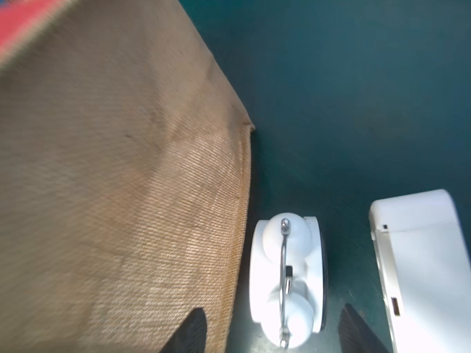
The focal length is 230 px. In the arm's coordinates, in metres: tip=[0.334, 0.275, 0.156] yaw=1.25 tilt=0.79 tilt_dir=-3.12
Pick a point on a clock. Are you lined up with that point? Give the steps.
Clock: at (287, 279)
Where the gripper would land if it went straight down: (288, 312)
Error right in the image ~ -0.001 m
Error up in the image ~ 0.018 m
Image right, in the arm's axes = (cos(yaw), sin(yaw)) = (cos(1.25), sin(1.25)) = (0.315, 0.949)
Image up, in the arm's axes = (-sin(yaw), cos(yaw)) = (-0.949, 0.315)
Move = error right * image right + error up * image up = -0.001 * (0.315, 0.949) + 0.018 * (-0.949, 0.315) = (-0.017, 0.005) m
Target = tip + move = (0.334, 0.275) + (-0.017, 0.005) = (0.317, 0.280) m
Distance to move = sqrt((-0.017)**2 + 0.005**2) = 0.018 m
Lined up (within 0.02 m)? 0.018 < 0.02, so yes
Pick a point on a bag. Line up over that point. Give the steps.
Bag: at (77, 174)
Where the gripper would land if it went straight down: (288, 312)
Error right in the image ~ -0.075 m
Error up in the image ~ 0.060 m
Image right, in the arm's axes = (cos(yaw), sin(yaw)) = (cos(1.25), sin(1.25)) = (0.315, 0.949)
Image up, in the arm's axes = (-sin(yaw), cos(yaw)) = (-0.949, 0.315)
Move = error right * image right + error up * image up = -0.075 * (0.315, 0.949) + 0.060 * (-0.949, 0.315) = (-0.081, -0.052) m
Target = tip + move = (0.334, 0.275) + (-0.081, -0.052) = (0.253, 0.223) m
Distance to move = sqrt((-0.081)**2 + (-0.052)**2) = 0.096 m
Lined up to begin with (within 0.02 m)? 0.096 >= 0.02, so no
